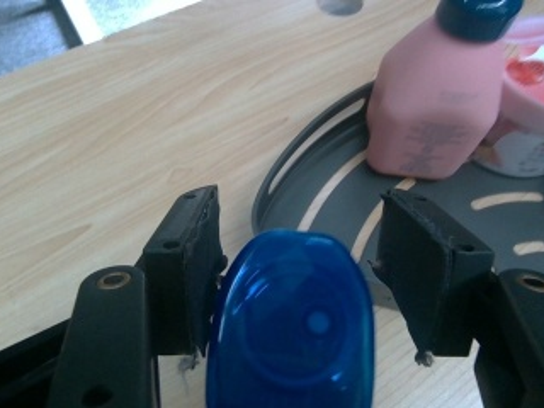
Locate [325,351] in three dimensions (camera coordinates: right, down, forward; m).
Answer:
(0.010, 0.028, 0.071)

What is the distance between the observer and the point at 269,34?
0.368m

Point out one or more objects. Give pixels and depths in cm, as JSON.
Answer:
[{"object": "blue-capped bottle", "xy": [291, 327], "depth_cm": 7.3}]

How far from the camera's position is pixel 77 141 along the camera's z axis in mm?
301

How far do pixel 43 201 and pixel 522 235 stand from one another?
349mm

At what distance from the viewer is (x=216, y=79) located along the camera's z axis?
33.8 cm

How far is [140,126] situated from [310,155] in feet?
0.476

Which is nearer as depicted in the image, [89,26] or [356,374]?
[356,374]

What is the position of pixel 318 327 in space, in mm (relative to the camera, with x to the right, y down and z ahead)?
(9, 24, 72)

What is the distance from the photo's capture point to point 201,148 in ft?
0.980

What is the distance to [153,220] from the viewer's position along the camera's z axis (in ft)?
0.874

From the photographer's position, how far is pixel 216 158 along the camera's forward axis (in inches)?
11.56

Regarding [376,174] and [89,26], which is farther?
[89,26]

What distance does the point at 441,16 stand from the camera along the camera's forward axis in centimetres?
19.4

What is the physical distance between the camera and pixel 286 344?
0.236ft

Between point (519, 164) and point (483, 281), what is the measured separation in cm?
24.0

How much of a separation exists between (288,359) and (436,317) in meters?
0.033

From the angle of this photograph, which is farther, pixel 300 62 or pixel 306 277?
pixel 300 62
